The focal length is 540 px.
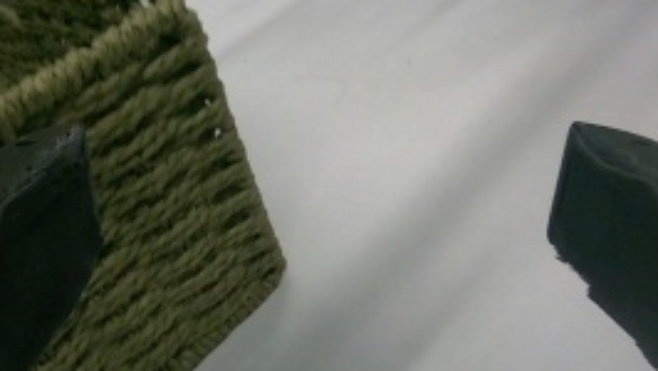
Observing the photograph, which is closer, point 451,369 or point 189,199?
point 189,199

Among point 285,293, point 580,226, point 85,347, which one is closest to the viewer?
point 580,226

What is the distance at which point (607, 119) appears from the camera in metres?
0.248

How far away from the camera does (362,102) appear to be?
0.284 meters

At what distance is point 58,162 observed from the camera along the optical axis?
7.9 centimetres

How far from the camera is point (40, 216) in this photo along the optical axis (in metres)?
0.074

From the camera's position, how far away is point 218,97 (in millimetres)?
147

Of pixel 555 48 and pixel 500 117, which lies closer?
pixel 500 117

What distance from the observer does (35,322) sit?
72 millimetres

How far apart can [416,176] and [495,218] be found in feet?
0.128

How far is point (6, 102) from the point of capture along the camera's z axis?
10.4cm

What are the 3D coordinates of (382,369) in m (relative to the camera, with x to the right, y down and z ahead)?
(0.017, 0.061, 0.181)

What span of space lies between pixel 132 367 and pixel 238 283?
4.5 cm

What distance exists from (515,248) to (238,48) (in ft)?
0.719

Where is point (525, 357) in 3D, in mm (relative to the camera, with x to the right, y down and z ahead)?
(62, 55, 178)

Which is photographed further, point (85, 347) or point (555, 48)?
point (555, 48)

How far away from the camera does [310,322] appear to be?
0.197 metres

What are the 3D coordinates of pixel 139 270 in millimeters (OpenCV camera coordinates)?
(-56, 25, 156)

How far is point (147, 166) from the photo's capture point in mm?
140

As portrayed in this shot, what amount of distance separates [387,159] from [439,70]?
0.073 m

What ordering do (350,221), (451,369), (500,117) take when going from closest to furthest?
1. (451,369)
2. (350,221)
3. (500,117)

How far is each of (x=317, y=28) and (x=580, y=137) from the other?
27.7 cm

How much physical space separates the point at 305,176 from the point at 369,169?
30 millimetres
